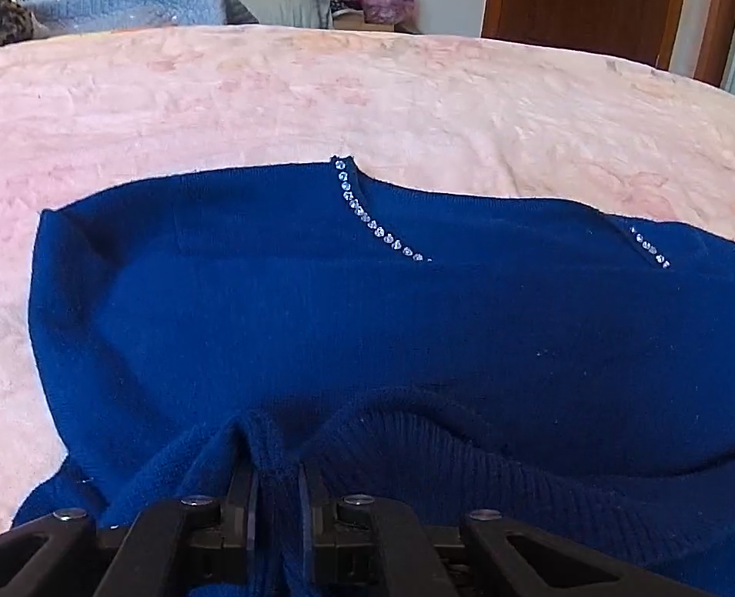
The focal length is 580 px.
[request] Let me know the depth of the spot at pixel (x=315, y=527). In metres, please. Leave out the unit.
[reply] 0.095
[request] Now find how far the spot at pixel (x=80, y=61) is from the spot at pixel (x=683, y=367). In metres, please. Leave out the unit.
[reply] 0.563
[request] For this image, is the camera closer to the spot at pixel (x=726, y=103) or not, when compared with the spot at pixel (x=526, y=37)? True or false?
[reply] True.
